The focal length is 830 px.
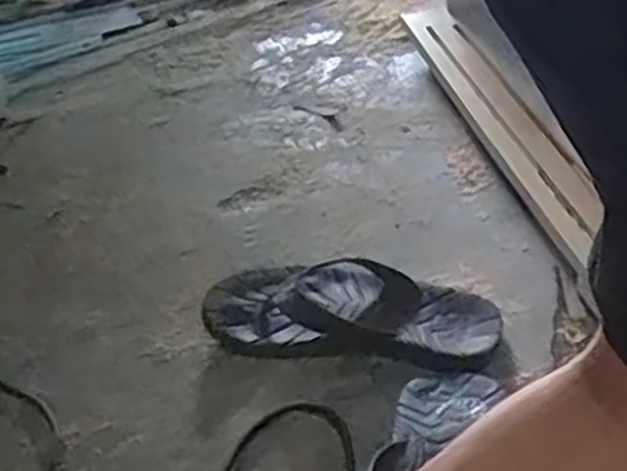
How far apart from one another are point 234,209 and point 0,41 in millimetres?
676

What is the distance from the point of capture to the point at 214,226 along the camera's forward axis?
928 millimetres

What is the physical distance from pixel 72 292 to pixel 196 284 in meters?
0.135

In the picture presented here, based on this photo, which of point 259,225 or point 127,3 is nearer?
point 259,225

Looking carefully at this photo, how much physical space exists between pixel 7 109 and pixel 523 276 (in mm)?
791

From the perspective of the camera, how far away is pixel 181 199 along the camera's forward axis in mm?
983

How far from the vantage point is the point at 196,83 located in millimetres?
1255

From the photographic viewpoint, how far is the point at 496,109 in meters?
1.030

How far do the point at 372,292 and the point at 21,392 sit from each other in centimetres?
32.8

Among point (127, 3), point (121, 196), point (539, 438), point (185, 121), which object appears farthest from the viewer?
point (127, 3)

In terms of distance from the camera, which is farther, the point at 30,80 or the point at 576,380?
the point at 30,80

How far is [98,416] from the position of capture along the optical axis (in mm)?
722

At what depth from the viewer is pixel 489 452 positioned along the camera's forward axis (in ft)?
1.195

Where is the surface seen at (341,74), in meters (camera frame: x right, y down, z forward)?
(0.041, -0.236, 1.204)

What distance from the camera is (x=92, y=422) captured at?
0.716 meters

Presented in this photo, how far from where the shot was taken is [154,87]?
124.5cm

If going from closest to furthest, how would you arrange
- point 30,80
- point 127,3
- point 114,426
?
point 114,426 < point 30,80 < point 127,3

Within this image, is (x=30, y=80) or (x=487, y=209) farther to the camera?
(x=30, y=80)

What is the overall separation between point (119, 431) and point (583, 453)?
0.458 meters

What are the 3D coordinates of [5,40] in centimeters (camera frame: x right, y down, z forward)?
(-51.2, -32.4, 138.5)

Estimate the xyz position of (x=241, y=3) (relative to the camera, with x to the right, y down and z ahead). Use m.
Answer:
(-0.129, -0.417, 1.477)

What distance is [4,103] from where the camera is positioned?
123.1cm

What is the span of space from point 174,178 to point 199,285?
22.8 centimetres
